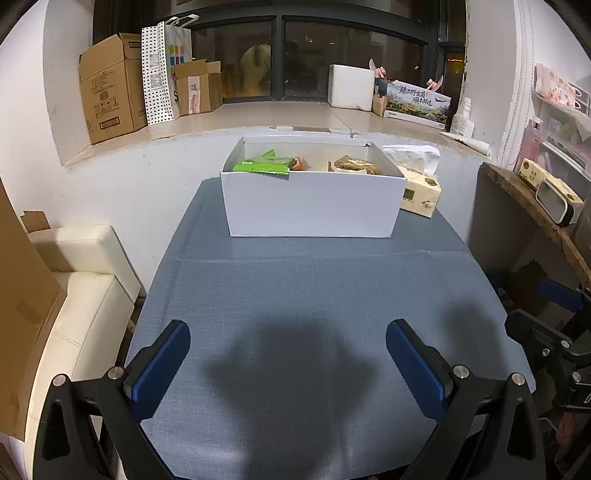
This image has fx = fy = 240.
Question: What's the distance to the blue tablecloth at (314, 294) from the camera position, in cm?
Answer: 31.1 cm from the camera.

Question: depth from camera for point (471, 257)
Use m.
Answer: Point (471, 257) sits about 0.379 m away.

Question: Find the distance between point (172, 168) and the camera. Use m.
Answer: 0.553 m or so.

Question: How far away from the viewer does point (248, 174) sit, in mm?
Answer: Point (248, 174) sits about 324 mm away.

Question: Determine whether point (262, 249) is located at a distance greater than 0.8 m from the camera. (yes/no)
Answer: no

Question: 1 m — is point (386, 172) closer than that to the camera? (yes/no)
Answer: yes

